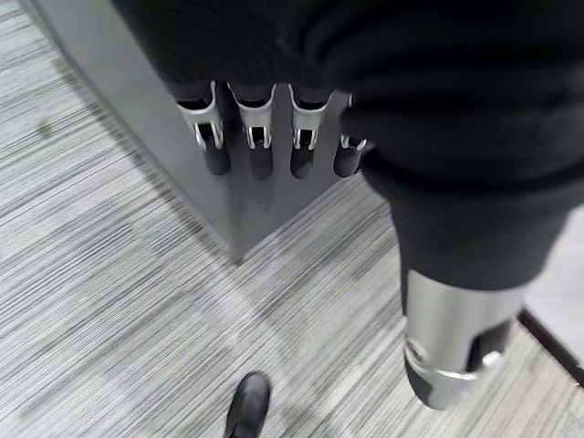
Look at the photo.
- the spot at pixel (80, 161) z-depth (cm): 68.3
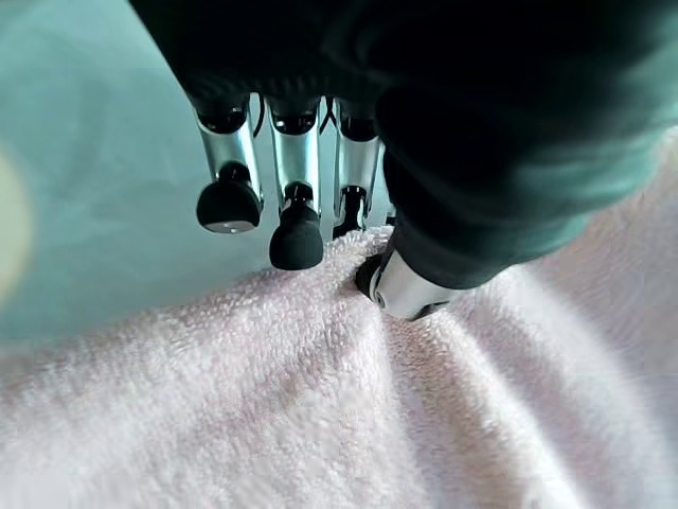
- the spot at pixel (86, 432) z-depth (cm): 11.7
